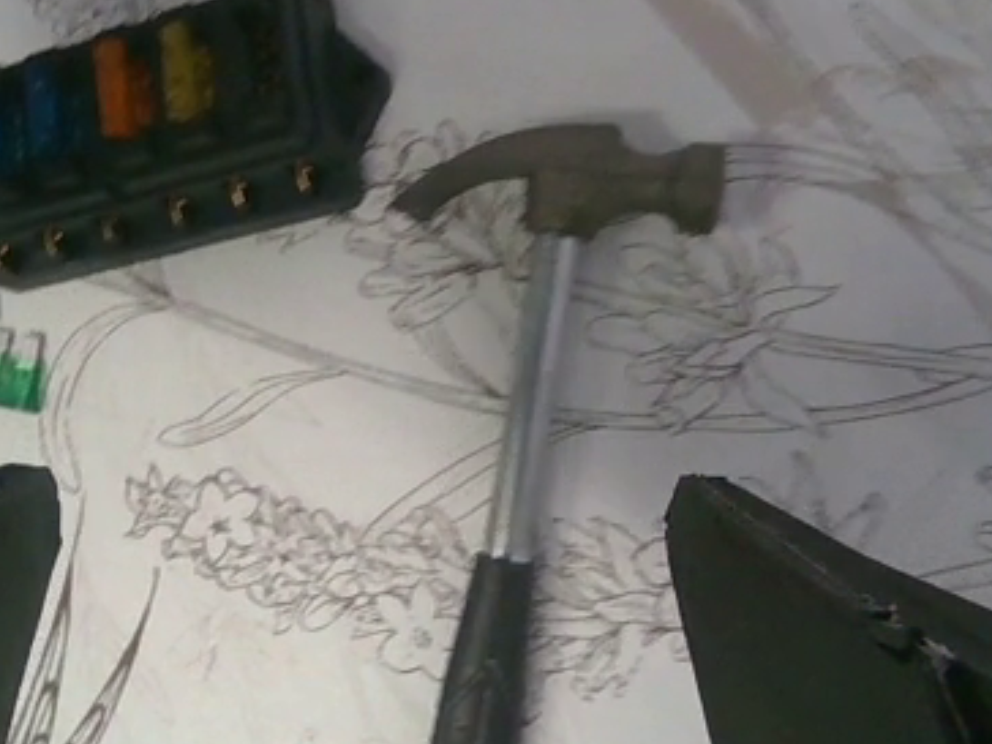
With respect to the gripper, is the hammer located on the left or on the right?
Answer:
right
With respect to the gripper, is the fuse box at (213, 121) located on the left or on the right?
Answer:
left
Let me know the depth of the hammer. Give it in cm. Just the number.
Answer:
20.6
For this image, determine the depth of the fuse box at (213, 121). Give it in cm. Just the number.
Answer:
21.4
